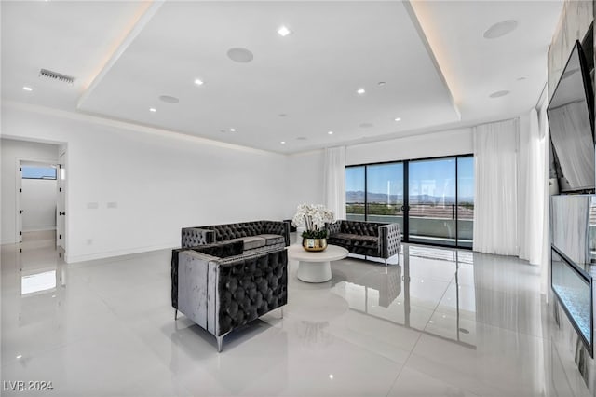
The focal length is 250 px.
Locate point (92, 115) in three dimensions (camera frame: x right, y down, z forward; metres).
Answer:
(-4.57, -1.85, 5.66)

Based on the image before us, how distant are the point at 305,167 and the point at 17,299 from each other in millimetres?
8047

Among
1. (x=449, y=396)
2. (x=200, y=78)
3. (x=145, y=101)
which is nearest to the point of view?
(x=449, y=396)

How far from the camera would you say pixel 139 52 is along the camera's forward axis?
119 inches

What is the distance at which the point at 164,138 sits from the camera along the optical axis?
6.89 metres

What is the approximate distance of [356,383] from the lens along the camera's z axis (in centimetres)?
193

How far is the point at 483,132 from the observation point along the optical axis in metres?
6.23

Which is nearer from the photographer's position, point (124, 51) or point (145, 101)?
point (124, 51)

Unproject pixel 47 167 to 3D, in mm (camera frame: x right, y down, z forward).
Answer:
(-9269, -1157, 9438)

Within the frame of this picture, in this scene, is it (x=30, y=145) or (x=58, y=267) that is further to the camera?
(x=30, y=145)

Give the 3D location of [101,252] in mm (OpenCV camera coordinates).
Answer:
(-4461, 1218, 5793)

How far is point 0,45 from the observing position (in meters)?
3.08

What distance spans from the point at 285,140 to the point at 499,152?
17.8 ft

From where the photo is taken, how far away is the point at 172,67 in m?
3.38

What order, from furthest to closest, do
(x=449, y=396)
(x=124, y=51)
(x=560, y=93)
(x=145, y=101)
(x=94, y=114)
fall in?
(x=94, y=114)
(x=145, y=101)
(x=124, y=51)
(x=560, y=93)
(x=449, y=396)

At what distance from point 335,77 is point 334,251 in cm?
279

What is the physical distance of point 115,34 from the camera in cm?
300

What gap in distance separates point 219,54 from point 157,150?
4662 mm

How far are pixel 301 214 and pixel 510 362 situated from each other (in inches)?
119

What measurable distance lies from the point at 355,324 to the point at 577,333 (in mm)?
2102

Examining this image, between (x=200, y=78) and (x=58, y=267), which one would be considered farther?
(x=58, y=267)

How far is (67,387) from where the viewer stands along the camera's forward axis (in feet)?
6.21

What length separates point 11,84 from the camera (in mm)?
4121
